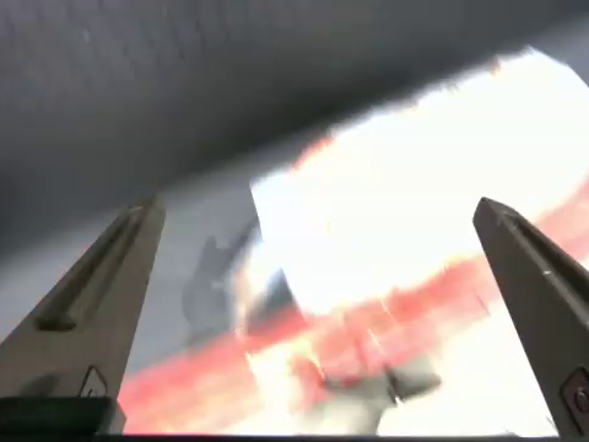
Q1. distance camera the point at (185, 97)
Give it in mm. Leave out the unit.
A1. 411

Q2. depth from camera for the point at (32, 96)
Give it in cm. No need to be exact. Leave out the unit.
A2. 40

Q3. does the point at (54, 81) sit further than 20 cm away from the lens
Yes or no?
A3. Yes.

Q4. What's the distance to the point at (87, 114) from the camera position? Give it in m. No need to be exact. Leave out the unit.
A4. 0.41

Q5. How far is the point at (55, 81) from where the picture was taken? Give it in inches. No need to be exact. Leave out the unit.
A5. 16

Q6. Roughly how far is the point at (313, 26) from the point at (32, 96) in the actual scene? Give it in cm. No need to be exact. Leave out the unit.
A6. 30

